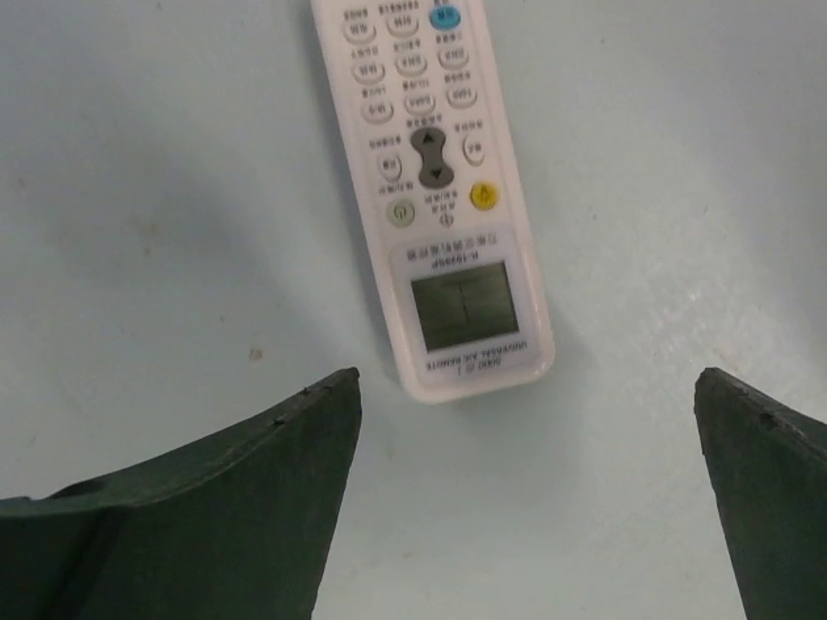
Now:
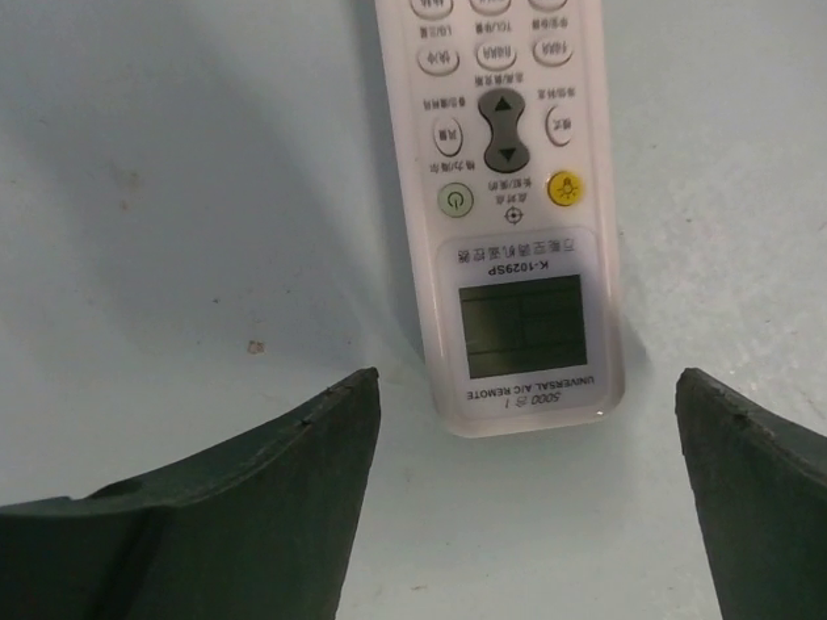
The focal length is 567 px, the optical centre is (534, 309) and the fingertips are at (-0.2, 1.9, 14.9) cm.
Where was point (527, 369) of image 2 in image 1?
[471, 340]
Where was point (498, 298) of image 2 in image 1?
[442, 286]
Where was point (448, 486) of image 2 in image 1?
[423, 460]
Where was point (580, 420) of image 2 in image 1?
[520, 380]
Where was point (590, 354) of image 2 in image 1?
[520, 323]
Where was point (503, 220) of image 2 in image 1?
[438, 224]
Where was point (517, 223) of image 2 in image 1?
[450, 226]
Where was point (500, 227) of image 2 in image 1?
[437, 230]
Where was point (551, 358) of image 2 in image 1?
[489, 329]
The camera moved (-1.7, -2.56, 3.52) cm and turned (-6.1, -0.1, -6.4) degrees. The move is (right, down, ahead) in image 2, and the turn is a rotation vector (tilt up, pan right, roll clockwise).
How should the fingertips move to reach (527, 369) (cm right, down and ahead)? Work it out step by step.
Same point in image 1: (471, 340)
Lens distortion: small
Without the rotation = (471, 340) rotated by (6.1, 0.1, 6.4) degrees = (472, 273)
Disparity in y = 273 − 369 = -96 px
Pixels from centre = 273 − 309 = -36 px
Depth = (focal length × move down − pixels from centre × move ahead) / disparity = (567 × (-2.56) − (-36) × 3.52) / (-96) = (-1451.52 − (-126.72)) / (-96) = -1324.8 / (-96) = 13.8 cm
Right of the camera = (x − centre x) × depth / focal length = (527 − 534) × 13.8 / 567 = -0.2 cm
Down from the camera = (y − centre y) × depth / focal length = (369 − 309) × 13.8 / 567 = 1.5 cm
Offset = (right, down, depth) − fingertips = (-0.2, 1.5, 13.8) − (-0.2, 1.9, 14.9) = (0.0, -0.4, -1.1) cm
Would closing now pinch that exact spot? maybe
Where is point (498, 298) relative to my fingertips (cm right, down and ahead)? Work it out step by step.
Same point in image 1: (442, 286)
Lens distortion: small
Without the rotation = (442, 286) rotated by (6.1, 0.1, 6.4) degrees = (449, 215)
Disparity in y = 215 − 298 = -83 px
Pixels from centre = 215 − 309 = -94 px
Depth = (focal length × move down − pixels from centre × move ahead) / disparity = (567 × (-2.56) − (-94) × 3.52) / (-83) = (-1451.52 − (-330.88)) / (-83) = -1120.64 / (-83) = 13.5 cm
Right of the camera = (x − centre x) × depth / focal length = (498 − 534) × 13.5 / 567 = -0.9 cm
Down from the camera = (y − centre y) × depth / focal length = (298 − 309) × 13.5 / 567 = -0.3 cm
Offset = (right, down, depth) − fingertips = (-0.9, -0.3, 13.5) − (-0.2, 1.9, 14.9) = (-0.7, -2.2, -1.4) cm
Would closing now pinch that exact spot? no
